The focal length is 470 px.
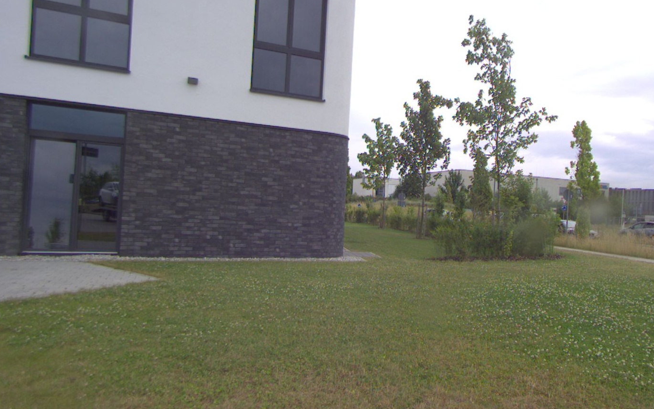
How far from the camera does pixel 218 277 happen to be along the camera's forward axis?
7.50 m

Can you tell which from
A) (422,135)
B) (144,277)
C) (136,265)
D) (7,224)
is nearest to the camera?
(144,277)

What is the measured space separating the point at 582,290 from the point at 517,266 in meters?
2.56

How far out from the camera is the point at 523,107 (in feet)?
40.2

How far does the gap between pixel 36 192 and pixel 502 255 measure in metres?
10.4

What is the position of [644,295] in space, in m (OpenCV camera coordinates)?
(4.77, 1.32, 6.60)

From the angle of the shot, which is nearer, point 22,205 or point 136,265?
point 136,265

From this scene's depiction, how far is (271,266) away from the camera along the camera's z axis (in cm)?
897

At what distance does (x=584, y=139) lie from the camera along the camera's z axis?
867 inches

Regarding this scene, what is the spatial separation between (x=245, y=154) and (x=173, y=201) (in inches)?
69.5

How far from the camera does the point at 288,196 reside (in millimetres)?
10984

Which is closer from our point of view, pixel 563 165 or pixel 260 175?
pixel 260 175

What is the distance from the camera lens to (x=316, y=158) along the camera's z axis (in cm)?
1117

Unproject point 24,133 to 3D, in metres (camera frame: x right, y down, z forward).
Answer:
(-5.79, -1.32, 9.71)

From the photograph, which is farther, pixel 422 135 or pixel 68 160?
pixel 422 135

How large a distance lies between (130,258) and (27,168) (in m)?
2.74

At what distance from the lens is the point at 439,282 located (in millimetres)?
7636

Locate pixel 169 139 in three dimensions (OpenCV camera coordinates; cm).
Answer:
(-324, -129, 1014)

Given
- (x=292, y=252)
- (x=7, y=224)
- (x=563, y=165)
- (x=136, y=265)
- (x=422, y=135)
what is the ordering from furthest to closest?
(x=563, y=165), (x=422, y=135), (x=292, y=252), (x=7, y=224), (x=136, y=265)

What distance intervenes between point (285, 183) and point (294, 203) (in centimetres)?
49

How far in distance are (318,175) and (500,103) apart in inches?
239

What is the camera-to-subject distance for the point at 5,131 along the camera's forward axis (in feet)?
30.6

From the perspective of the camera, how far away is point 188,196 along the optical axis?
1034 cm
